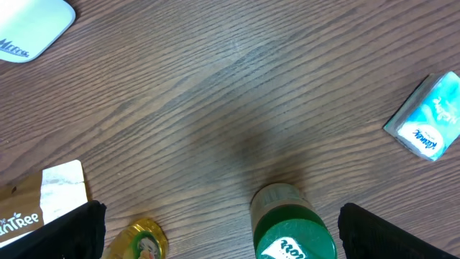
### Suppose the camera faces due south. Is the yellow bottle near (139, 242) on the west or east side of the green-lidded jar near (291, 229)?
east

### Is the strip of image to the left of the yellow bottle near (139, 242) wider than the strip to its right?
no

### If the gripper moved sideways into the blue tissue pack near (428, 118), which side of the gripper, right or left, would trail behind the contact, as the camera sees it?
left

